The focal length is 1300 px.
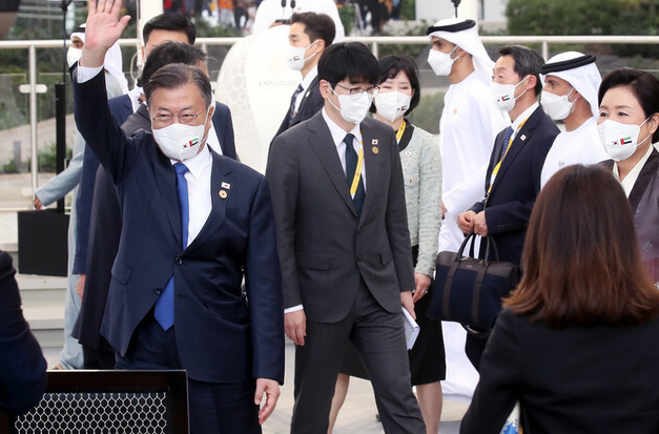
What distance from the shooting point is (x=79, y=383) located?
12.1 ft

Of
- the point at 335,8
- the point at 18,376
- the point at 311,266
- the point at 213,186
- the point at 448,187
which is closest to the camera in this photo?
the point at 18,376

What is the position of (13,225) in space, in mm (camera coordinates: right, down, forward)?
(-2480, 66, 10195)

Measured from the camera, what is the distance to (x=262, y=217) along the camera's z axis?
4363mm

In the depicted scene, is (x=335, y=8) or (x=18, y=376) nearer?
(x=18, y=376)

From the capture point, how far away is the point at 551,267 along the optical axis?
2.90 metres

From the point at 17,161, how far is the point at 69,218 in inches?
93.2

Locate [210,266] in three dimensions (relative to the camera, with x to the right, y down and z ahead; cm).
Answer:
(-39, 16, 430)

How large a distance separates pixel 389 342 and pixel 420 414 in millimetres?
320

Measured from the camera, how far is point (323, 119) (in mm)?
5359

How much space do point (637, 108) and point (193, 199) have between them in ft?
5.26

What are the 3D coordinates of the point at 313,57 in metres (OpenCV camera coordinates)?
(-0.09, -0.87, 7.05)

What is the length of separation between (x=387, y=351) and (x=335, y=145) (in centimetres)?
87

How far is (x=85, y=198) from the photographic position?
18.7ft

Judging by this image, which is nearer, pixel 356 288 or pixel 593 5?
pixel 356 288

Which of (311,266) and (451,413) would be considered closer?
(311,266)

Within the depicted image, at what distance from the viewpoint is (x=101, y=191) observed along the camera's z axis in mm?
4682

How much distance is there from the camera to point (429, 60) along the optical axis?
6.88 metres

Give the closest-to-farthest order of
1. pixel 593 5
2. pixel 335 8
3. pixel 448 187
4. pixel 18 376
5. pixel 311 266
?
pixel 18 376 < pixel 311 266 < pixel 448 187 < pixel 335 8 < pixel 593 5

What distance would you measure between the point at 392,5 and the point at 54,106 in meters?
24.3

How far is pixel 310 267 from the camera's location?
5225mm

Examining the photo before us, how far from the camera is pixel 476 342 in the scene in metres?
5.86

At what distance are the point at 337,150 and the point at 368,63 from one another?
1.27 ft
